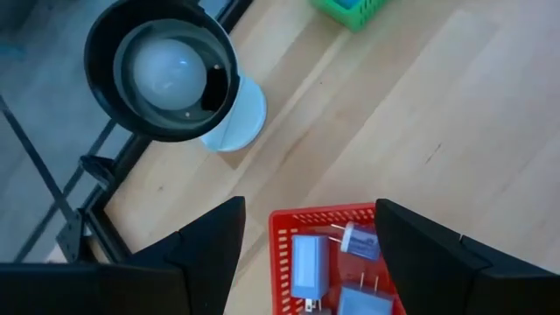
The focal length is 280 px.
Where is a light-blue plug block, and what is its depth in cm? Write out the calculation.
Pixel: (310, 245)
Edges: (310, 235), (310, 298)
Span in pixels = 298 - 235 = 63 px
True span ≈ 5.4 cm
Distance = focal length × true span / span in pixels = 280 × 5.4 / 63 = 24.0 cm
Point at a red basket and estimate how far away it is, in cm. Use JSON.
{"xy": [310, 220], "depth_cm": 28.2}
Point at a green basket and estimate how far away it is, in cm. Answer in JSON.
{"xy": [354, 17], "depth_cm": 29.9}
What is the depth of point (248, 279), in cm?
32.6
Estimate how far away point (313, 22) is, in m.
0.36
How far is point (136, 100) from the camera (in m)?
0.23
